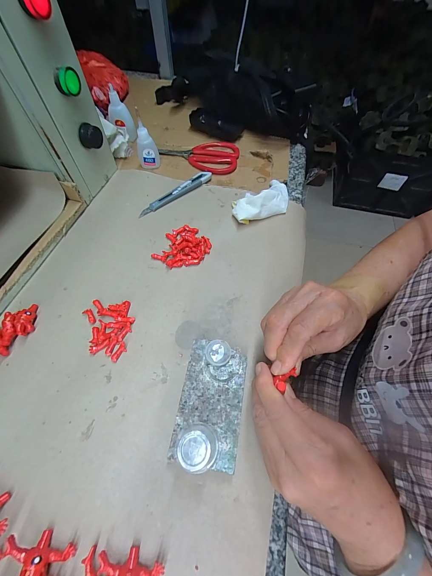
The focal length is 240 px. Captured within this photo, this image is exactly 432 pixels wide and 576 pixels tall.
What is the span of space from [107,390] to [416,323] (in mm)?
298

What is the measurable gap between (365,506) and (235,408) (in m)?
0.112

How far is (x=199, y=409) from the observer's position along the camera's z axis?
0.235 meters

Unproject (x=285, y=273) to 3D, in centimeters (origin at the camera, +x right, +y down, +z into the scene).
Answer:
(9.6, -2.0, 33.8)

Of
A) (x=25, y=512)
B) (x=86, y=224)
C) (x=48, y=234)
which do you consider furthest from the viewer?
(x=86, y=224)

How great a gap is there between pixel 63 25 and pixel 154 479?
49.1 cm

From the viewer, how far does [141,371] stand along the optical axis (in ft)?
0.881

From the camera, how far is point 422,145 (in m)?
1.212

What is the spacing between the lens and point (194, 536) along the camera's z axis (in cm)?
20.0

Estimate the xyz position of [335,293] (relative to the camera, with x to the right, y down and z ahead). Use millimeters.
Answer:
(101, 5, 207)

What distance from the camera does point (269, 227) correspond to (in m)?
0.373

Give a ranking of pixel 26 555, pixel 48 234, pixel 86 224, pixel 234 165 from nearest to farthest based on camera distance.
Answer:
pixel 26 555
pixel 48 234
pixel 86 224
pixel 234 165

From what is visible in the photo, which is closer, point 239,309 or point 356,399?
point 356,399

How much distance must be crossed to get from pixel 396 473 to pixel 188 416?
0.169 metres

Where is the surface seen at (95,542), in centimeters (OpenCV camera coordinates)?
(-9.8, 20.7, 19.9)

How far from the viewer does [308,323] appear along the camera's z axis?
7.74 inches

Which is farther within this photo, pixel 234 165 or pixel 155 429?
pixel 234 165

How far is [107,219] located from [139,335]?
0.670 feet

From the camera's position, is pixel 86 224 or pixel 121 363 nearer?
pixel 121 363

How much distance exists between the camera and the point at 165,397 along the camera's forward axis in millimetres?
256

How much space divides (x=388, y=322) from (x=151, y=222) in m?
0.326

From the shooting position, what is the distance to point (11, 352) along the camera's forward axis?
0.281 metres

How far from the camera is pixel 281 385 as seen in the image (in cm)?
19.3
